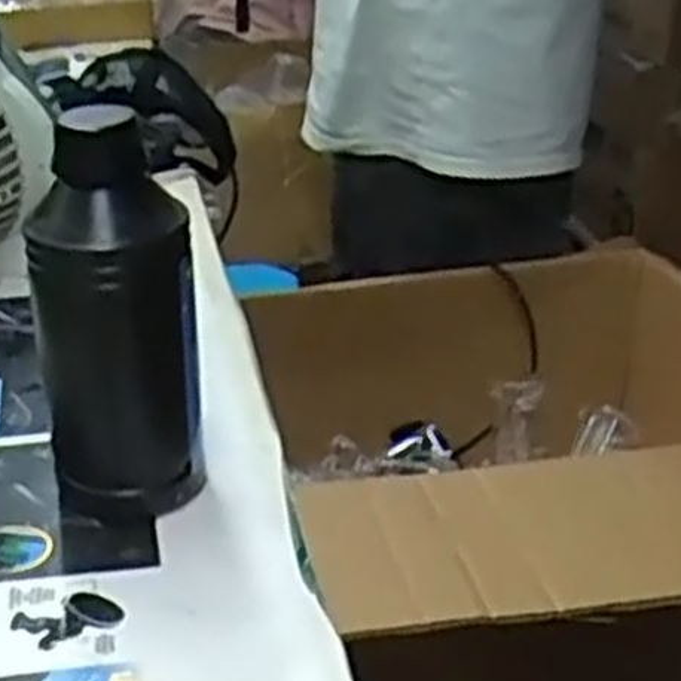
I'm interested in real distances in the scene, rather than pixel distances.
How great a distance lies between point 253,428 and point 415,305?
0.584 meters

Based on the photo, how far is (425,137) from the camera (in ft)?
4.248

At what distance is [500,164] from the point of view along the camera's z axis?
4.169 ft

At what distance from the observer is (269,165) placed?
1733 mm

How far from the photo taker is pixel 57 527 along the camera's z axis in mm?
660

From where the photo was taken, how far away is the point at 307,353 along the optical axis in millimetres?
1313

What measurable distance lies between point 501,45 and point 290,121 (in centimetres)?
56.4

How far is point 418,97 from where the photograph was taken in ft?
4.198

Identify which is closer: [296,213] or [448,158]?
[448,158]

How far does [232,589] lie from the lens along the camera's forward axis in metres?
0.616

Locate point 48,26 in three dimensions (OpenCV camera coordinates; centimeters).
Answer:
(-43.0, -46.2, 174.2)

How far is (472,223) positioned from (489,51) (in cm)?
21.7

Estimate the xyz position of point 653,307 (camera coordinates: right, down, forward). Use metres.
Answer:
(0.316, -0.032, 1.258)

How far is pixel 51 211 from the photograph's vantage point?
1.961 feet

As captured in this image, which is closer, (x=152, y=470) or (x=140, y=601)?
(x=140, y=601)

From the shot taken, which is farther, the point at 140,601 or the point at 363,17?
the point at 363,17

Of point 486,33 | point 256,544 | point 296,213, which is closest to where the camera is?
point 256,544

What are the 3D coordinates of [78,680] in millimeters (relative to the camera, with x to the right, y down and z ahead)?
(-122, 159, 538)

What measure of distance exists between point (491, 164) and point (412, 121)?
4.00 inches

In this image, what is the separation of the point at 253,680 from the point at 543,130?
84.1 cm

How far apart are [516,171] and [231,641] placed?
80.9 centimetres

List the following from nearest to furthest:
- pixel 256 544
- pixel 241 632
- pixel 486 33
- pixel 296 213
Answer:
pixel 241 632
pixel 256 544
pixel 486 33
pixel 296 213

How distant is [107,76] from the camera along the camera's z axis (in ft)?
4.283
